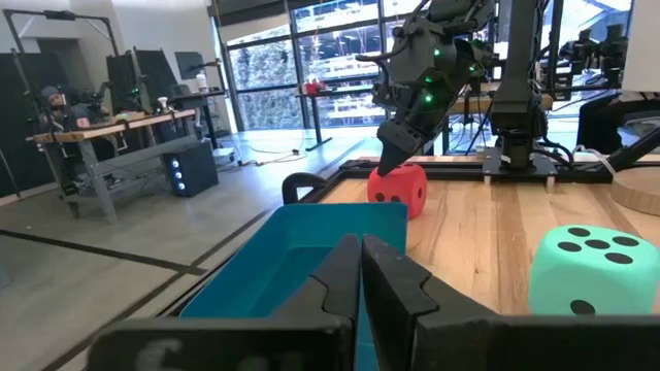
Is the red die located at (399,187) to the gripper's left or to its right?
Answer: right
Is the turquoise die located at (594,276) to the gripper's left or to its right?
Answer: right
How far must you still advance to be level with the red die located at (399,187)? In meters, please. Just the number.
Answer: 0.411
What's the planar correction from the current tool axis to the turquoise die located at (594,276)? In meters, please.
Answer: right: 0.195, then down: 0.098
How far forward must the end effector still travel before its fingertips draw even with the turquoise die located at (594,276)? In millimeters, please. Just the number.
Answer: 124
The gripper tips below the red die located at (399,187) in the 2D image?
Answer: yes
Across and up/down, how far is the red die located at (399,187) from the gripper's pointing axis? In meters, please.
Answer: right: 0.097, then down: 0.126
